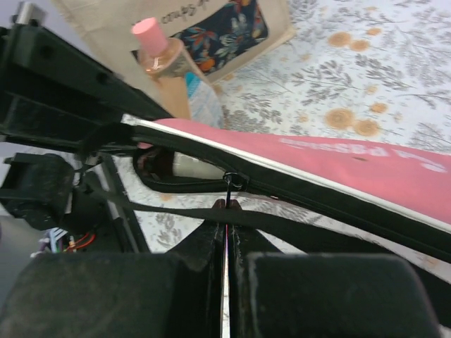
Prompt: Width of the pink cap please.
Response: 29 mm.

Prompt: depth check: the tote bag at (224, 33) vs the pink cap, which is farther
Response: The tote bag.

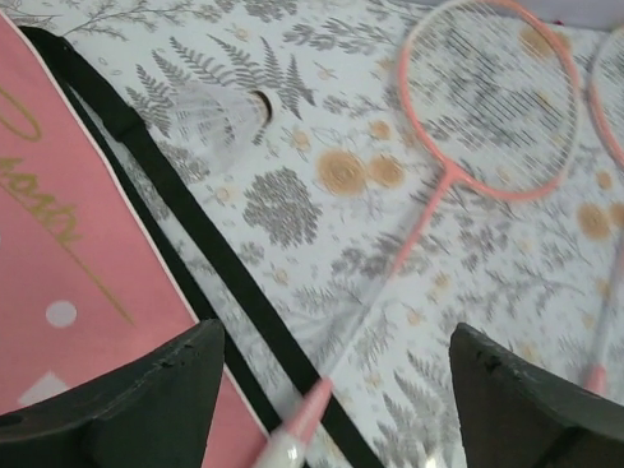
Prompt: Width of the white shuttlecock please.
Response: 62 mm.

